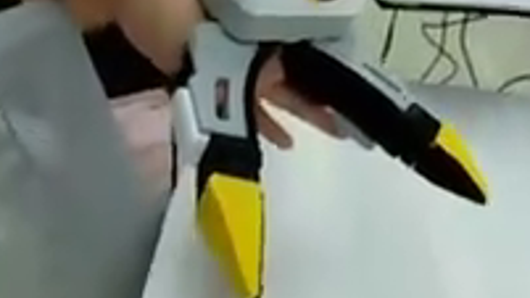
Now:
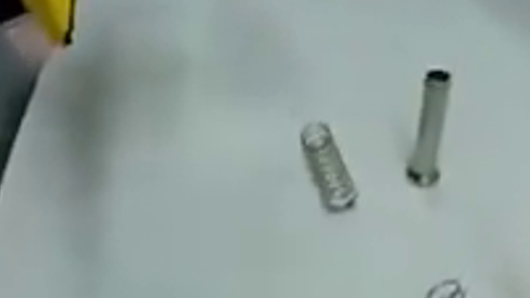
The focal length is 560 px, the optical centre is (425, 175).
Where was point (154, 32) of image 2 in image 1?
[283, 188]
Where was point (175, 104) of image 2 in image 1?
[308, 279]
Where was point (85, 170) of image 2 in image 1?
out of view
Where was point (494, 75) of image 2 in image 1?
out of view
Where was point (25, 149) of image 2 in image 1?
out of view
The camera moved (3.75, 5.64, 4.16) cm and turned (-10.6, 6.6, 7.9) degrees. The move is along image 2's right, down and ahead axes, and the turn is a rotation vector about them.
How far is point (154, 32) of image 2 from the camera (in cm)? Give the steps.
Same point in image 1: (283, 188)
Lens distortion: too large to triangulate
Depth ≈ 36.7 cm
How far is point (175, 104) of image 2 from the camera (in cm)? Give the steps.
Same point in image 1: (308, 279)
Lens distortion: too large to triangulate
Depth ≈ 30.0 cm
